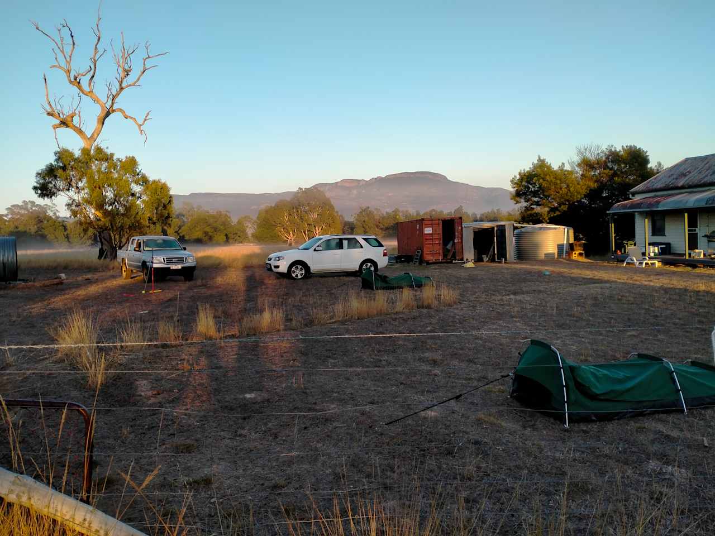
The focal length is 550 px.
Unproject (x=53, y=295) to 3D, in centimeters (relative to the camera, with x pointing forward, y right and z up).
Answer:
(1722, -959, -85)

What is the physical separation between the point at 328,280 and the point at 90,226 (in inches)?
764

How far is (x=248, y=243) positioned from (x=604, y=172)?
161ft

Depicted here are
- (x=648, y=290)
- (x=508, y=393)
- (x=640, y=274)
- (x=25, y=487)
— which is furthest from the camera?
(x=640, y=274)

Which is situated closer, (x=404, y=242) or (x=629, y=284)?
(x=629, y=284)

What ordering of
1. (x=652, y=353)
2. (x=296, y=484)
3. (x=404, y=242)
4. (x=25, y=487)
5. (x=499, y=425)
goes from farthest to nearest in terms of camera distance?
(x=404, y=242) → (x=652, y=353) → (x=499, y=425) → (x=296, y=484) → (x=25, y=487)

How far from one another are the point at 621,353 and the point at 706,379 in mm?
2170

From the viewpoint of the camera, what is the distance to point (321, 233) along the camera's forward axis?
74.8 meters

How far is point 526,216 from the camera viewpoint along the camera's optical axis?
38000 millimetres

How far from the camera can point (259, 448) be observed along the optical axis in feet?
15.8

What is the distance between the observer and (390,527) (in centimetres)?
315

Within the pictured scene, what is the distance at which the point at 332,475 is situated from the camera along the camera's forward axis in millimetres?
4266

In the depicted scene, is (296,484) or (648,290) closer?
(296,484)

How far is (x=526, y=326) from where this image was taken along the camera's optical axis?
33.5 feet

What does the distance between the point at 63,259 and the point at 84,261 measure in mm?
3788

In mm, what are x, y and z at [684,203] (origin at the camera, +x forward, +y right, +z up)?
(22484, 13472, 2658)

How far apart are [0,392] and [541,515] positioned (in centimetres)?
580

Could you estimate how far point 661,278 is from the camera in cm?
1794

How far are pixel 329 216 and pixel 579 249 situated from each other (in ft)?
157

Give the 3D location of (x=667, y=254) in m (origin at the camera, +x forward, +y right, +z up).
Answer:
(25.81, 14.67, 0.62)

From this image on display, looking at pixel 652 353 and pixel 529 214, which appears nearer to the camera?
pixel 652 353

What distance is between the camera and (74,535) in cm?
281

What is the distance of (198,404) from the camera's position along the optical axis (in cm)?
599
